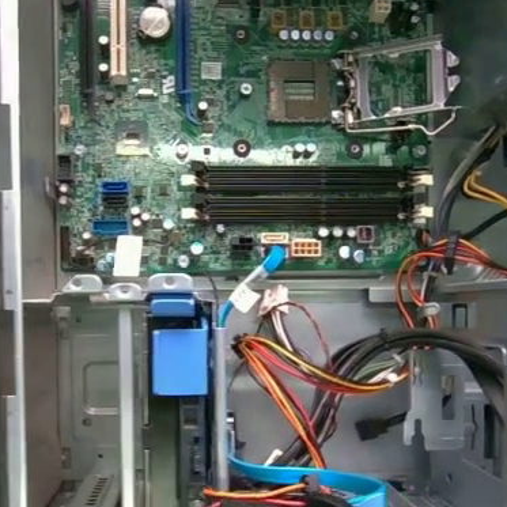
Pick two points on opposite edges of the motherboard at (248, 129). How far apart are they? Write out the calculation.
True span ≈ 23.9 cm
Endpoints: (59, 129), (419, 129)
Span in pixels = 419 - 59 = 360 px
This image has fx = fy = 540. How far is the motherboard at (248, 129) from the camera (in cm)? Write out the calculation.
Distance from the camera = focal length · true span / span in pixels = 540 · 23.9 / 360 = 35.9 cm
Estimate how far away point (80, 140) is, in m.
0.35
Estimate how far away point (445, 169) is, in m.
0.37
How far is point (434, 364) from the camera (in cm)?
32.0
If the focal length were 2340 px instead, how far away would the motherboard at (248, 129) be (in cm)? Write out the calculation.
Distance from the camera = focal length · true span / span in pixels = 2340 · 23.9 / 360 = 155.3 cm
